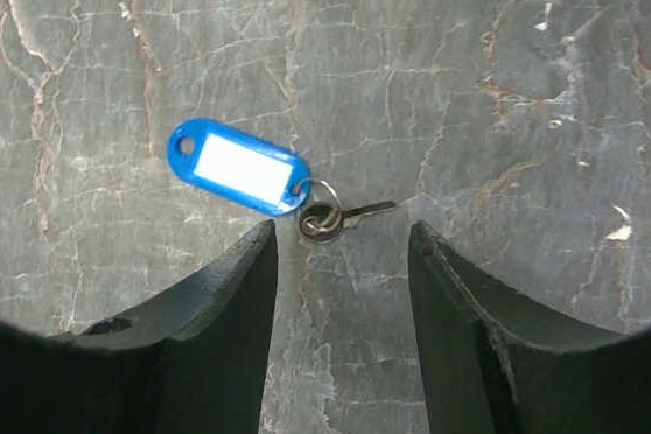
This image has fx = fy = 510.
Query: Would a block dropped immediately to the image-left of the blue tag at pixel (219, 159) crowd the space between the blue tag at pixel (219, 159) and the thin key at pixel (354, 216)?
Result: no
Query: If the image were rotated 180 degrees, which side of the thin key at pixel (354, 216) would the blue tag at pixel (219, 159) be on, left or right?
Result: right
